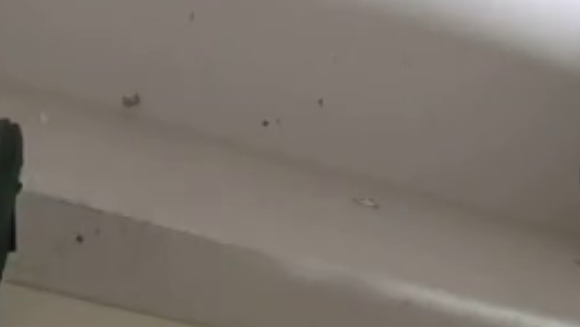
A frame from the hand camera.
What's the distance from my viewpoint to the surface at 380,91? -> The surface at 380,91 sits about 0.284 metres away.
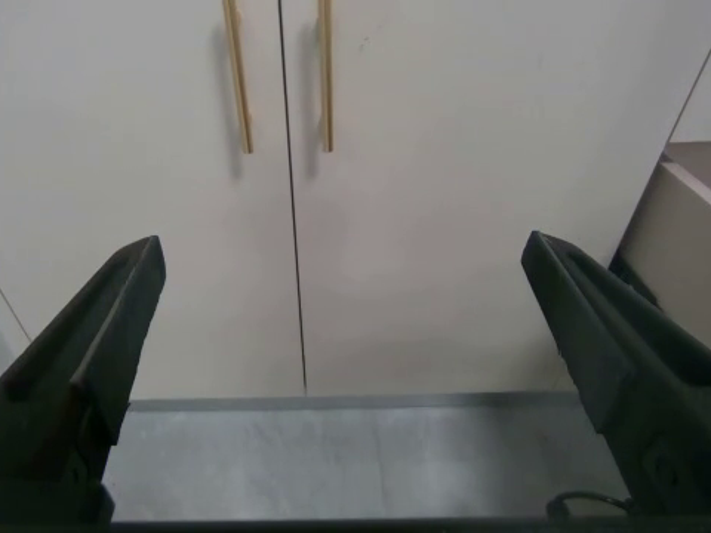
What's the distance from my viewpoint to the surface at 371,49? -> The surface at 371,49 sits about 0.463 metres away.
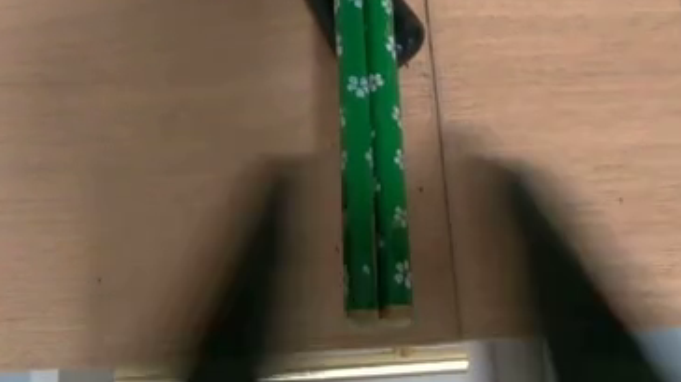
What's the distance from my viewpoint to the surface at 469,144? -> The surface at 469,144 sits about 0.164 metres away.
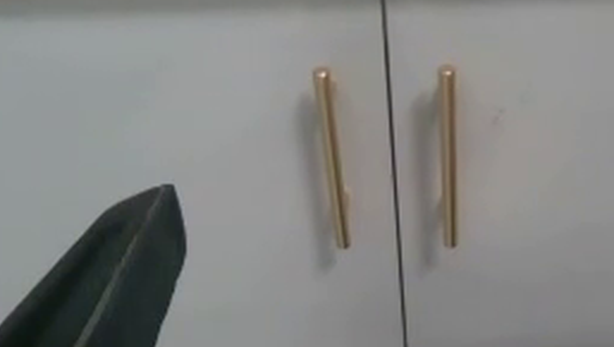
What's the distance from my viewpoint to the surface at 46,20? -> The surface at 46,20 sits about 0.538 metres away.
